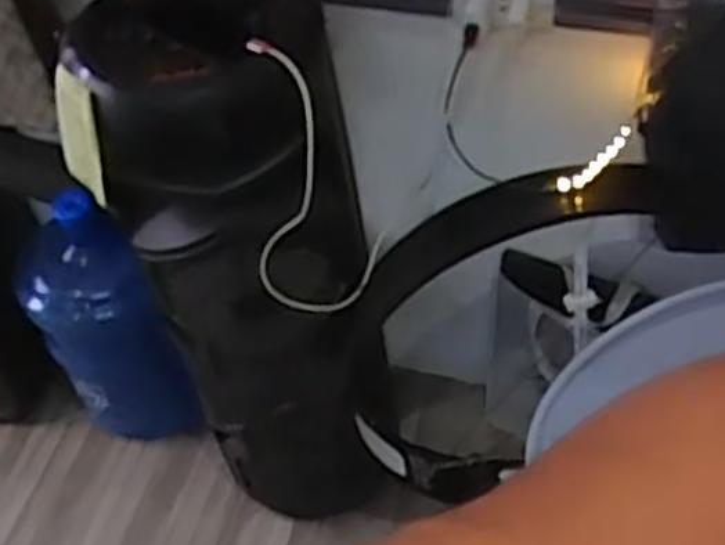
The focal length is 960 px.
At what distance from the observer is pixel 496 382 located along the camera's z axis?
4.730 feet

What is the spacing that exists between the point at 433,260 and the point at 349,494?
1.719 ft

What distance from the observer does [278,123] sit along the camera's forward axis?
3.012 feet

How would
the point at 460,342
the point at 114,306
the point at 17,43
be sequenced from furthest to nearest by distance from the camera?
1. the point at 460,342
2. the point at 114,306
3. the point at 17,43

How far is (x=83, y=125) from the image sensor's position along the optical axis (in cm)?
91.7

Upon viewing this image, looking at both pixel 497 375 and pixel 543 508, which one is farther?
pixel 497 375

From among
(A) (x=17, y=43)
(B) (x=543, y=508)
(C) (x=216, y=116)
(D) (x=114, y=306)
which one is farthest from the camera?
(D) (x=114, y=306)

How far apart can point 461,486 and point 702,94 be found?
66.1cm

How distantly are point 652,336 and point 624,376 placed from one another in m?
0.07

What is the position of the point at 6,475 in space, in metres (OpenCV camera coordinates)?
(-0.583, 0.331, 1.647)

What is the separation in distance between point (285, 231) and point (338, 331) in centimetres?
20.0

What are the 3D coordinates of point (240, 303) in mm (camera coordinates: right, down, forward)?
(-138, 35, 1104)

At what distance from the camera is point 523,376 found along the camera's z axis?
143.0cm

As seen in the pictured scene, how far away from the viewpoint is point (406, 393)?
1656 millimetres

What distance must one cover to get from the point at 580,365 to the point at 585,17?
0.43 meters

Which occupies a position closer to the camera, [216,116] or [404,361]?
[216,116]

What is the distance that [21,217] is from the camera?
4.720 feet

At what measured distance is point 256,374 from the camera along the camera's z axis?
121.9cm

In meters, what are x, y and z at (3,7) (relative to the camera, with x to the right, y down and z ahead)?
(-0.386, -0.286, 1.050)

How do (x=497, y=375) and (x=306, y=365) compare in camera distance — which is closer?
(x=306, y=365)

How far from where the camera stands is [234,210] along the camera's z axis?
97.2 centimetres

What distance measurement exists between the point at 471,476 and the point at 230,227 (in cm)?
57.2

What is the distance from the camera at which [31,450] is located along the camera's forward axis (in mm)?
1652
